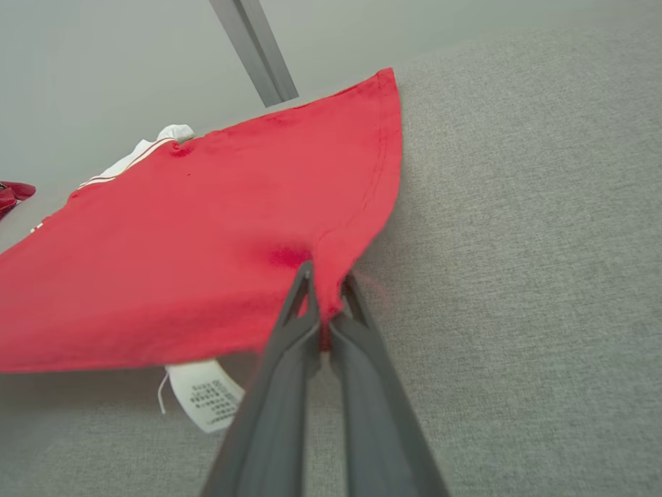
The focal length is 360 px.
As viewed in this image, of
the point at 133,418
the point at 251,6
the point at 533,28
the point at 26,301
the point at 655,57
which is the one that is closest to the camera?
the point at 133,418

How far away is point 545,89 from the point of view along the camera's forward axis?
0.275 meters

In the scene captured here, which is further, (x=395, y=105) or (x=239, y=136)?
(x=239, y=136)

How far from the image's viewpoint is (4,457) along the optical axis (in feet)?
0.779

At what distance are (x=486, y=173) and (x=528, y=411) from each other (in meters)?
0.145

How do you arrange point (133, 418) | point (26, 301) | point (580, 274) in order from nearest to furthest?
1. point (580, 274)
2. point (133, 418)
3. point (26, 301)

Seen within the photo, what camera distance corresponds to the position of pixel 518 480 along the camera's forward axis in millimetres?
146

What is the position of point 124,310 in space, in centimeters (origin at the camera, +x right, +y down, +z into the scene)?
(-11.9, 3.5, 19.9)

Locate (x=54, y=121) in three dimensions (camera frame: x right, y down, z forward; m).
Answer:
(-0.622, -0.287, 0.755)

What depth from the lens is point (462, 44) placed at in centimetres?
37.6

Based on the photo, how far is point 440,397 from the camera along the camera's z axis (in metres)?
0.170

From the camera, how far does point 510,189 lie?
0.737ft

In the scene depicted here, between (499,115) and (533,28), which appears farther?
(533,28)

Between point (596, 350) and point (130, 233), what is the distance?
1.060 feet

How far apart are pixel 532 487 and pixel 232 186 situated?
27.6 cm

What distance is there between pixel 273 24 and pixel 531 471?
2.347ft

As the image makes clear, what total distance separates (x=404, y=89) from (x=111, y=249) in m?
0.297

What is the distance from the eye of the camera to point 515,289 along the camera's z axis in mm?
188

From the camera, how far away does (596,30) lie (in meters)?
0.310

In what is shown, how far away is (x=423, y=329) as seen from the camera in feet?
0.625

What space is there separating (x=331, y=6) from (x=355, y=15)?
4.6cm

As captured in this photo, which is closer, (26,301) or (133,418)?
(133,418)

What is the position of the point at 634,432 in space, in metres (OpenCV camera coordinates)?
(0.118, 0.072, 0.142)
